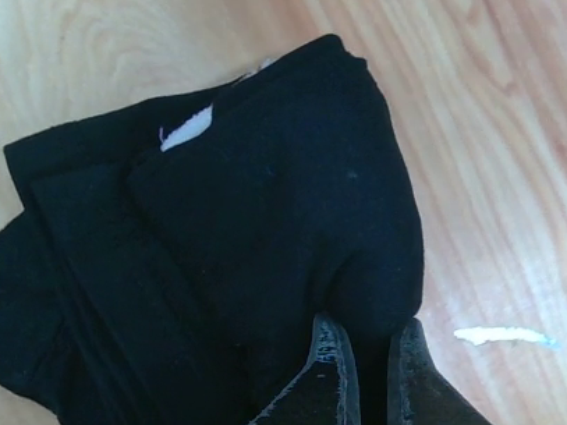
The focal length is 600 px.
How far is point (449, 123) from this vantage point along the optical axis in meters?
0.176

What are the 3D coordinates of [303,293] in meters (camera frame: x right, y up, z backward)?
(0.005, -0.018, -0.132)

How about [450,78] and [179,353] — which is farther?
[450,78]

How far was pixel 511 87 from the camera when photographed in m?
0.178

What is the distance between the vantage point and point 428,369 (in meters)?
0.103

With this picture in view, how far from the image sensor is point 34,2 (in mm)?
172

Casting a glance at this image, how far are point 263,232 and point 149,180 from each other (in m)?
0.030

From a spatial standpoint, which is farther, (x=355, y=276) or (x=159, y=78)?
(x=159, y=78)

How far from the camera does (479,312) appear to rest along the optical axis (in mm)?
172

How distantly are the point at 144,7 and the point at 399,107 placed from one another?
74 millimetres

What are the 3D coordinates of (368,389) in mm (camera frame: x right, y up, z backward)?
(14, -29, -95)

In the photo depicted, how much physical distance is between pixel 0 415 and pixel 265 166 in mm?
95

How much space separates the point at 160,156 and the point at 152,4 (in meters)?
0.051

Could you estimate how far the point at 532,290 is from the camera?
0.173 meters

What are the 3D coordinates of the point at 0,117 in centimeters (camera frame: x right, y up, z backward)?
(-7.1, 2.4, -16.9)

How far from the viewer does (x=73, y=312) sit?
0.478ft

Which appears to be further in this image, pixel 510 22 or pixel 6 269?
pixel 510 22

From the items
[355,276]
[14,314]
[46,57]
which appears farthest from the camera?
[46,57]

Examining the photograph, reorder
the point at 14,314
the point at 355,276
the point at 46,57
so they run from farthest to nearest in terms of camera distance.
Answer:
the point at 46,57 → the point at 14,314 → the point at 355,276

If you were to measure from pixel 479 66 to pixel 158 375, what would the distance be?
0.125 meters

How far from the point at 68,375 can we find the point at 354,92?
0.094 meters

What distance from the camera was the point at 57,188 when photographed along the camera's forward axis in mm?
150

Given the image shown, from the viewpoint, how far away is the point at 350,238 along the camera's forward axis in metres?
0.130
